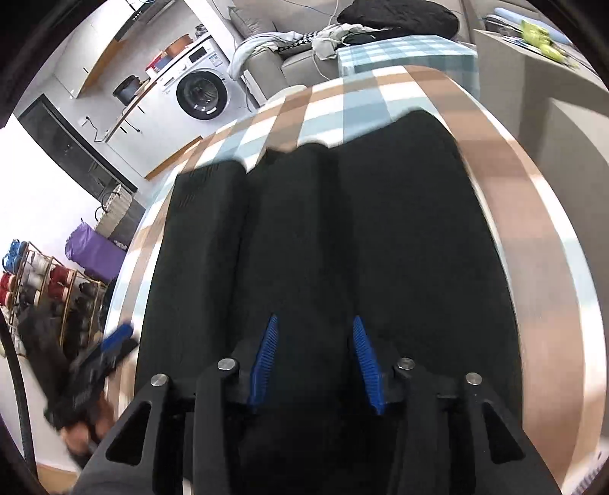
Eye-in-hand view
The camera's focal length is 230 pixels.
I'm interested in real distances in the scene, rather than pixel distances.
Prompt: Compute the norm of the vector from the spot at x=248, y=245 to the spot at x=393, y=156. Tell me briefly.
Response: Just about 0.155 m.

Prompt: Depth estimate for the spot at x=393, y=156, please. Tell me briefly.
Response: 0.190 m or so.

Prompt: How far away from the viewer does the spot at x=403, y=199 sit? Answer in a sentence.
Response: It's roughly 0.171 m from the lens.

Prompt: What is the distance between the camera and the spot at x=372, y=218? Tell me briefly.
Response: 0.177 m or so.

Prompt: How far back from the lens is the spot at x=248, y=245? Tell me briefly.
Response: Approximately 0.205 m.

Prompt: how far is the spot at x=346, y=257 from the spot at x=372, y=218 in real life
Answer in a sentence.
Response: My estimate is 0.038 m.

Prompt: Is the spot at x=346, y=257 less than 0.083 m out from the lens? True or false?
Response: false

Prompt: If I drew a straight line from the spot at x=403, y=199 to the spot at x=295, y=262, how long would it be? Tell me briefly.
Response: 0.098 m

